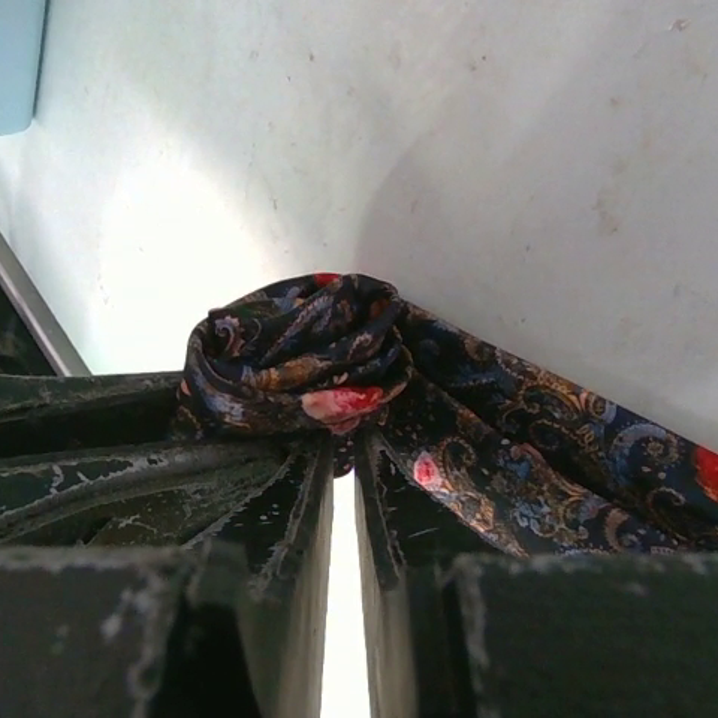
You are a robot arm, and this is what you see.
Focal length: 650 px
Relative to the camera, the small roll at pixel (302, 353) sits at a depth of 0.123 m.
